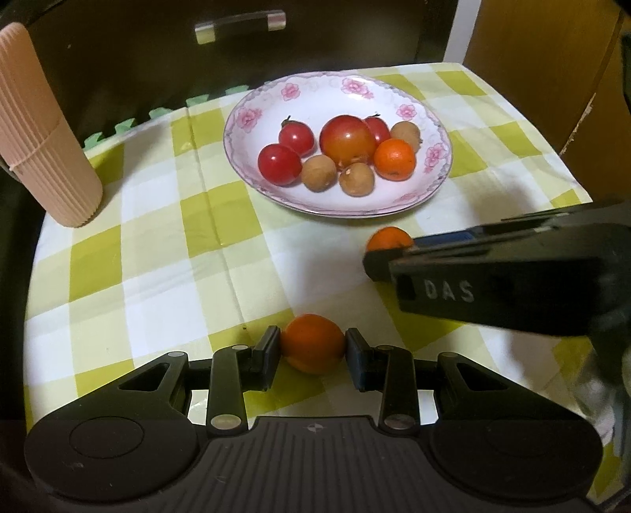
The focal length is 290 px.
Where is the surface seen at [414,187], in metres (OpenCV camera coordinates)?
(0.074, -0.059, 0.204)

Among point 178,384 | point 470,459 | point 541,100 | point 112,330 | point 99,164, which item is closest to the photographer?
point 470,459

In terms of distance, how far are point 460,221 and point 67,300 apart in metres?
0.32

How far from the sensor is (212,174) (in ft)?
0.74

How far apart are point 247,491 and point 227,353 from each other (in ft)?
0.20

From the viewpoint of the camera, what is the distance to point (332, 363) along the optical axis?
0.14 metres

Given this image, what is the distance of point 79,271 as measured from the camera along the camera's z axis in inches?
7.08

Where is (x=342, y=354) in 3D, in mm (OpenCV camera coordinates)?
(14, 44, 143)

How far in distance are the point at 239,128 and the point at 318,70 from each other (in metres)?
0.16

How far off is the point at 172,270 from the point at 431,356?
0.18 meters

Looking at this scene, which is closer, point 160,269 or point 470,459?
point 470,459

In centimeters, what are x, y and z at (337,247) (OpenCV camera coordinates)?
(1.6, -1.3, 19.9)

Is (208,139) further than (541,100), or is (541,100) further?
(541,100)

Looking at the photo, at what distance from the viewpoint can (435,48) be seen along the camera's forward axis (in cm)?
29.0

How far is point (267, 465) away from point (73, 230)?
0.26 metres

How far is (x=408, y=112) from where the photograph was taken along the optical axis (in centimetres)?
23.7

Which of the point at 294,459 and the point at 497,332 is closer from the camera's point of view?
the point at 294,459

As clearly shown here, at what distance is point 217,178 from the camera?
22.3cm

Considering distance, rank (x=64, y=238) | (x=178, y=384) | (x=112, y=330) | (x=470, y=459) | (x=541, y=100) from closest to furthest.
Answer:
1. (x=470, y=459)
2. (x=178, y=384)
3. (x=112, y=330)
4. (x=64, y=238)
5. (x=541, y=100)

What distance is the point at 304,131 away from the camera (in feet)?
0.69

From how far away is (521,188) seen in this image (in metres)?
0.23

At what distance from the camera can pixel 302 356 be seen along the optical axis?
13.6 centimetres

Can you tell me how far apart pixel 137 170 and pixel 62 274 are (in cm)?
11.6
